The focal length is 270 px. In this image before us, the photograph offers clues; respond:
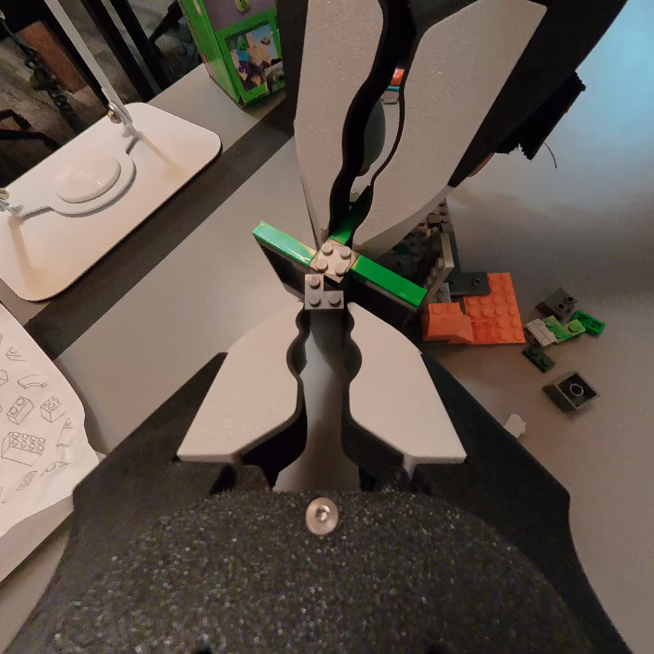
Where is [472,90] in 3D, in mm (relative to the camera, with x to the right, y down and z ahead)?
(41, -67, 77)

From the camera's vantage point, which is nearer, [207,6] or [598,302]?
[598,302]

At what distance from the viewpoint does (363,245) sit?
0.385ft

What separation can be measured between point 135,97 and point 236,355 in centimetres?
237.8

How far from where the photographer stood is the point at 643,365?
0.159 meters

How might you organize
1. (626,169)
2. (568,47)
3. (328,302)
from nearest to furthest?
(568,47) < (328,302) < (626,169)

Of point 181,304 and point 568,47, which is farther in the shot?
point 181,304

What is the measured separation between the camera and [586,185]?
0.212m

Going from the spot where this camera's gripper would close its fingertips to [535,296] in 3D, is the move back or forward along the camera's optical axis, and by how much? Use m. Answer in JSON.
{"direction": "forward", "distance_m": 0.039}

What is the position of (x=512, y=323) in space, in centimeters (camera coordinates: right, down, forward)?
(11.3, -0.2, 16.8)

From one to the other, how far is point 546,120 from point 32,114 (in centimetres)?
277.3

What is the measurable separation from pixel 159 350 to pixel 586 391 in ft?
0.871

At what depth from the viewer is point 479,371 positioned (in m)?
0.168

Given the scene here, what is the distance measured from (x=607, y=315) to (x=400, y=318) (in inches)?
5.77

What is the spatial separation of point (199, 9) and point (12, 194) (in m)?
0.249

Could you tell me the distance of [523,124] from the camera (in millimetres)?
95

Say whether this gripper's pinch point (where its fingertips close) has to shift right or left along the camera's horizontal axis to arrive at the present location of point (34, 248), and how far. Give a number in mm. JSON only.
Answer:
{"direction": "left", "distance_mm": 256}

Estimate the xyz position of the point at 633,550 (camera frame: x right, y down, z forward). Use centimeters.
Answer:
(14.4, 10.5, 12.9)

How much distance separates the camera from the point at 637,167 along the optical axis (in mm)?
213

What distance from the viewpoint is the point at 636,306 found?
17.2 cm

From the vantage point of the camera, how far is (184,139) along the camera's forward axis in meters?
0.282

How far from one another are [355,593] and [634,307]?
0.236m

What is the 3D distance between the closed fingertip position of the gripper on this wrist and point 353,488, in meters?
0.099

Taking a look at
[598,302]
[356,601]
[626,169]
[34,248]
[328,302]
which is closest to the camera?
[356,601]

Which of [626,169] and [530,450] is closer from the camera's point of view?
[530,450]

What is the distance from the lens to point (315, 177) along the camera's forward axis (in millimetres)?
110

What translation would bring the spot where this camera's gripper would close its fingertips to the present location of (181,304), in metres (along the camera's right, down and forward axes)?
(-0.110, -0.008, 0.065)
